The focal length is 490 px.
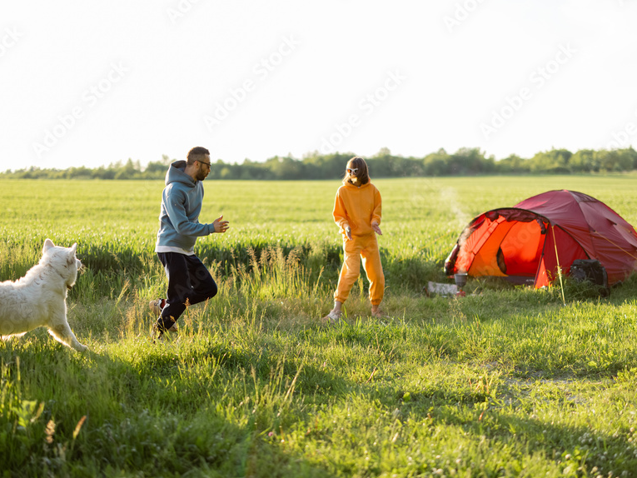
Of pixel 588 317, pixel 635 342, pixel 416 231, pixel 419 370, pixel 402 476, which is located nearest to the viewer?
pixel 402 476

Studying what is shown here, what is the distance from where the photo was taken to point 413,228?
1664 centimetres

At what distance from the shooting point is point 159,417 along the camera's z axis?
364cm

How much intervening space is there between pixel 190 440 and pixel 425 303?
5.56 m

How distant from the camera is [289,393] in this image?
13.8 ft

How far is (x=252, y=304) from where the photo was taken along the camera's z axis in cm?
748

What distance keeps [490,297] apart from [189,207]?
5492mm

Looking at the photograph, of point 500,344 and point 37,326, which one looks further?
point 500,344

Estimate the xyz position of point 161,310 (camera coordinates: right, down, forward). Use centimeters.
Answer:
(-196, 89, 597)

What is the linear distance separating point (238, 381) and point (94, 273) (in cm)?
579

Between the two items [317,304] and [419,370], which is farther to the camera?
[317,304]

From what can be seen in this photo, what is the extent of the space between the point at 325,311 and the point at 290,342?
2.29 metres

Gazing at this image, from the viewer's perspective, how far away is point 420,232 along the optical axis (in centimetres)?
1489

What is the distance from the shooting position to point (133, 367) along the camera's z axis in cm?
457

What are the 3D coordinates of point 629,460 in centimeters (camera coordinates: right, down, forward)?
(228, 163, 363)

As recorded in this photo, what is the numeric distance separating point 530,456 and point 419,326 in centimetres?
319

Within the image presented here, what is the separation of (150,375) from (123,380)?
1.07ft

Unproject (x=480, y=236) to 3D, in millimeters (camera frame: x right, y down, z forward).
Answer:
(3411, -54, 10396)

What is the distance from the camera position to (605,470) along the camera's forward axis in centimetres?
355

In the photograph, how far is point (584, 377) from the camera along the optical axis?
529cm

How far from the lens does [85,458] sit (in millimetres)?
3236

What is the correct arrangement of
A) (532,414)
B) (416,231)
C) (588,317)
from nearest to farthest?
(532,414), (588,317), (416,231)

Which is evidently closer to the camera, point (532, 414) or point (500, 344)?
point (532, 414)
